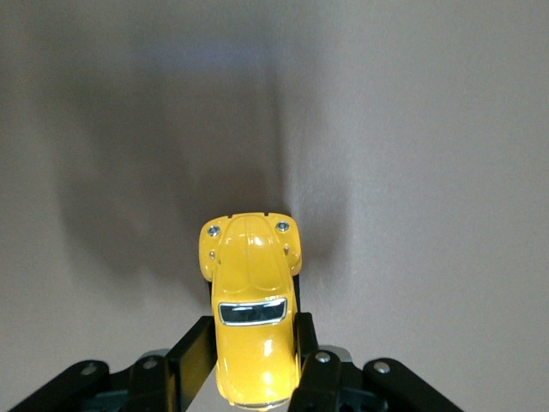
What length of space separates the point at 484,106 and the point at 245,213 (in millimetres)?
124

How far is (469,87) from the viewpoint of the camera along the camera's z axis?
0.152m

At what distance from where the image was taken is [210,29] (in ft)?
0.462

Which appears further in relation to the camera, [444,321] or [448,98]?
[444,321]

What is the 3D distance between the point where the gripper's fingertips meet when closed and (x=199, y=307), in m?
0.032

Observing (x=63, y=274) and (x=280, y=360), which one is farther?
(x=63, y=274)

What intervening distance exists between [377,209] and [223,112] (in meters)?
0.087

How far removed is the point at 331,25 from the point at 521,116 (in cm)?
10.0

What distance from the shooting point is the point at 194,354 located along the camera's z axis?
12.5 cm

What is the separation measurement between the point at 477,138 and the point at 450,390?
0.147 m

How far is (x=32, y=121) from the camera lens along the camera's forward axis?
0.147m

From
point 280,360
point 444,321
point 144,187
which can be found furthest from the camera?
point 444,321

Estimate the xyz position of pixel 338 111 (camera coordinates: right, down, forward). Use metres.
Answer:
(0.028, -0.044, 0.152)

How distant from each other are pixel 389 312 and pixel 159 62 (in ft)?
0.550

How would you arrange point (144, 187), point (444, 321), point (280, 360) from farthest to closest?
point (444, 321) > point (144, 187) > point (280, 360)

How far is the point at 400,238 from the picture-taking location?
0.553 ft

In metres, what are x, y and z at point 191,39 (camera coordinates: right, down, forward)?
(-0.036, -0.072, 0.141)

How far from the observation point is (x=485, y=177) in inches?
6.42

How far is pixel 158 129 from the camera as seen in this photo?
15.1cm

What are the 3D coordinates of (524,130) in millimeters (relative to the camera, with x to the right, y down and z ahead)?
(119, -37, 158)

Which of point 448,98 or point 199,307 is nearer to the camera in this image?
point 448,98

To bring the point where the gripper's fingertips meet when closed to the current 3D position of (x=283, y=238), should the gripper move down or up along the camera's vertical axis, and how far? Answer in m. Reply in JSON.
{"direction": "up", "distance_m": 0.046}

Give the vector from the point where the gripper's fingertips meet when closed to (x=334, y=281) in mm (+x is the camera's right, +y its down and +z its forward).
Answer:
(41, -21, 9)

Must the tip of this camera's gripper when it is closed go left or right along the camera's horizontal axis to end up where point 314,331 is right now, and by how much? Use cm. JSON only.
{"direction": "right", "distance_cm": 2.7}

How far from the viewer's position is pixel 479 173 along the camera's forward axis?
16.3 cm

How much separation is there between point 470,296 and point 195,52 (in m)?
0.186

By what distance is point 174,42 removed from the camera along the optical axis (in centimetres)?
14.1
